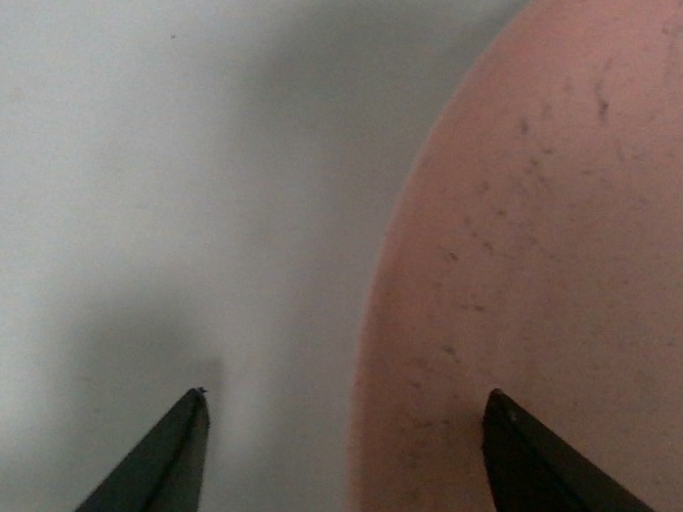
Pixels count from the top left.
[request] How far past the fingertips, in the pointing direction, is the pink plate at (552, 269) (cm)?
[reply] 1.8
[request] How far sideways must you move the gripper to be aligned with the pink plate (cm)?
[reply] right 4.5
[request] In the camera on the hand, the pink plate is how much up or down from the gripper center line (cm)?
[reply] up 1.6
